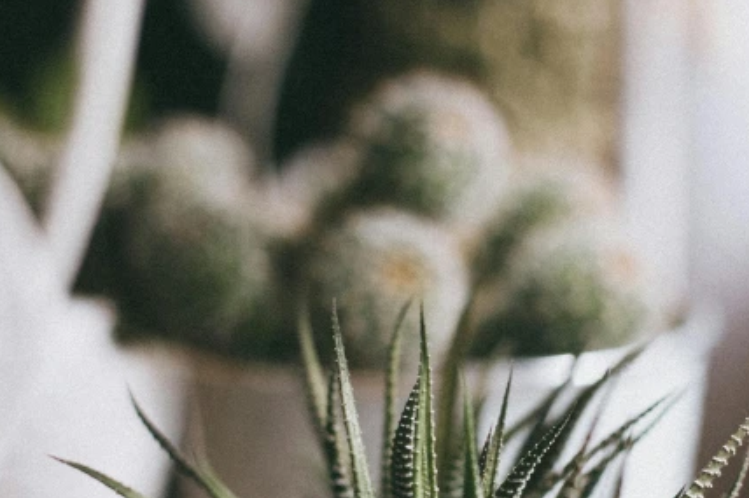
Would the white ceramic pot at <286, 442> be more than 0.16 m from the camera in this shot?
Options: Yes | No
Yes
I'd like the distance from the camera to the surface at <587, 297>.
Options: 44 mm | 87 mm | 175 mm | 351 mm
351 mm
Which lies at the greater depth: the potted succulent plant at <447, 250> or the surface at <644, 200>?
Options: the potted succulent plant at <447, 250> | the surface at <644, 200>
the surface at <644, 200>
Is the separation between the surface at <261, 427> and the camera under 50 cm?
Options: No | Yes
Yes
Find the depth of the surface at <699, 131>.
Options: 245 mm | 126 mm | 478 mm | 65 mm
478 mm
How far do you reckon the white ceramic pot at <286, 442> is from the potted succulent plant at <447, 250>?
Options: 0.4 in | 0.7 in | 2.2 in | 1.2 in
2.2 in
